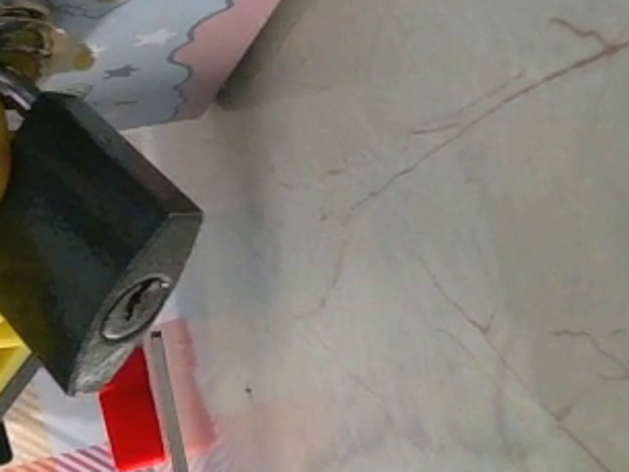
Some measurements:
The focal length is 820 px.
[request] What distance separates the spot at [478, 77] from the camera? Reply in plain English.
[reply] The depth of the spot at [478, 77] is 9.3 cm.
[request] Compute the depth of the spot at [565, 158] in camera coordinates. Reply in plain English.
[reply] The spot at [565, 158] is at a depth of 8.2 cm.
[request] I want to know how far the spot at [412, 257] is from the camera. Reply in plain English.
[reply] The spot at [412, 257] has a depth from the camera of 11.7 cm.
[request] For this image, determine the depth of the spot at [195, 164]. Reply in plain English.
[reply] The range from the camera to the spot at [195, 164] is 23.3 cm.
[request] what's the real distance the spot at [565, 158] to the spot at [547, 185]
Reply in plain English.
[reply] The distance of the spot at [565, 158] from the spot at [547, 185] is about 0.4 cm.
